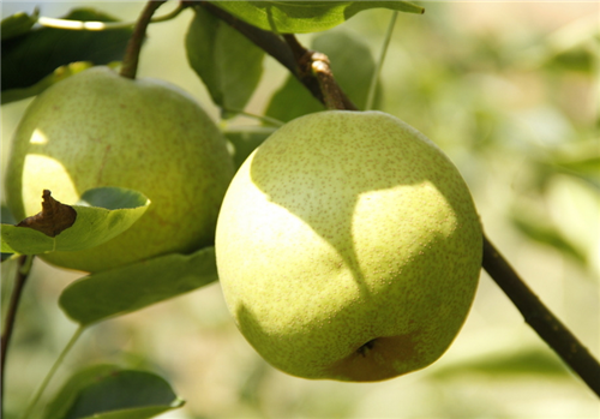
Q: What gripper opening do I need for the second green pear at column 348, row 247? (Unit: millimeters) Digits only.
A: 75
Q: Which is more close to camera, the leaf stem at column 381, row 61 or the second green pear at column 348, row 247?
A: second green pear
Q: What would you say the width of the dry brown leaf at column 51, row 216 is? (Unit: millimeters) Digits only.
A: 13
Q: How far off is the dry brown leaf at column 51, row 216 from whoever took this picture? (Unit: millimeters) Digits only.
A: 267
Q: I'd like the distance from the camera to the green leaf at column 137, row 286. (Unit: millimeters) Digits only.
A: 318
